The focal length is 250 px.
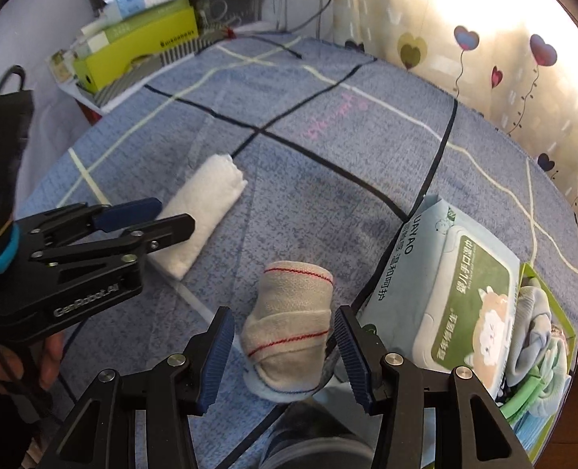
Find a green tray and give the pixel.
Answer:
(533, 275)

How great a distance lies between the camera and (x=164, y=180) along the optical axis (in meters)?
0.210

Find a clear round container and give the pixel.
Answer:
(315, 456)

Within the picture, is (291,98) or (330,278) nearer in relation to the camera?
(330,278)

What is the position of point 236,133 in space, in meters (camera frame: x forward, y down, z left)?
(0.234, -0.104, 0.054)

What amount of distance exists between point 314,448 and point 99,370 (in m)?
0.173

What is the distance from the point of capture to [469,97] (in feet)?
0.996

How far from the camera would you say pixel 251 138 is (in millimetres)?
229

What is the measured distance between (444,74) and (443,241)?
0.383 metres

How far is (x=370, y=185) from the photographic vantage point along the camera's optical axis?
0.204m

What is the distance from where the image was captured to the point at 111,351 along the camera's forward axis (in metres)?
0.139

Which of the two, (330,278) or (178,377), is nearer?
(178,377)

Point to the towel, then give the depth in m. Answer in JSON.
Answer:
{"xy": [203, 208], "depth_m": 0.175}

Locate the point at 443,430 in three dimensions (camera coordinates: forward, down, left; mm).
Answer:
(48, 62, -51)

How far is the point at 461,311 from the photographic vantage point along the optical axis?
93mm

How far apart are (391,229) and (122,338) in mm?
229

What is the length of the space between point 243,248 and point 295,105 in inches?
7.22

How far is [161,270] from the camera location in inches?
6.39

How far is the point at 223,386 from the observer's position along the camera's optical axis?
5.34 inches

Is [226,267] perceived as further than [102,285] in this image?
Yes
